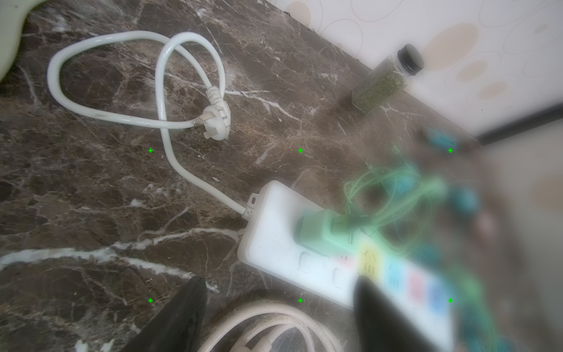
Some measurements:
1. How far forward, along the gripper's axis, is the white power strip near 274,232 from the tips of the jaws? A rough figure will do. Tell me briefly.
Roughly 8 cm ahead of the tips.
